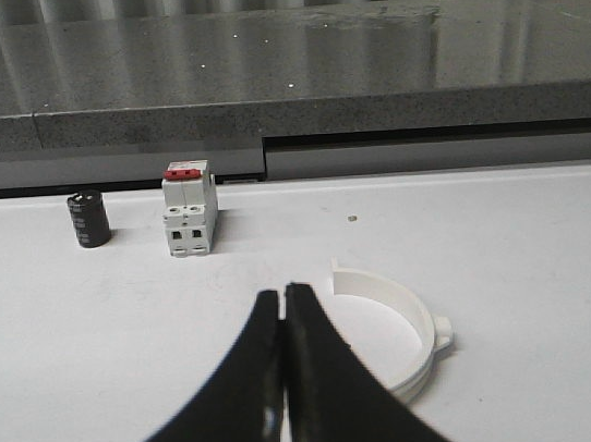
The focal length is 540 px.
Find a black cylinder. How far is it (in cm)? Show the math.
Position in the image: (85, 205)
Opposite edges: (82, 191), (96, 247)
Span in the image = sqrt((96 - 82)**2 + (247 - 191)**2) = 58 px
Physical span ~ 5.3 cm
Distance = focal length * physical span / span in the image = 540 * 5.3 / 58 = 49.3 cm
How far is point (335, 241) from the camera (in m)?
0.47
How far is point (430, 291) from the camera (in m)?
0.41
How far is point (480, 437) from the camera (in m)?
0.29
